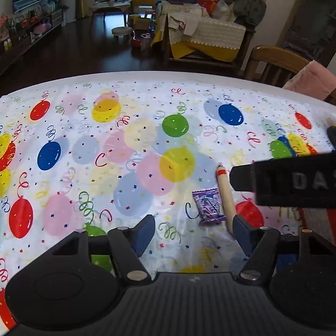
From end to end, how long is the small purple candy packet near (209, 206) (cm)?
Around 3.9cm
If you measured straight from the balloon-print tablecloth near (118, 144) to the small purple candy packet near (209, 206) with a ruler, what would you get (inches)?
Around 5.3in
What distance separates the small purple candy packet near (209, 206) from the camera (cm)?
Around 20.5cm
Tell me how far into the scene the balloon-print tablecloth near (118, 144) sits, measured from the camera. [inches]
Around 9.0in
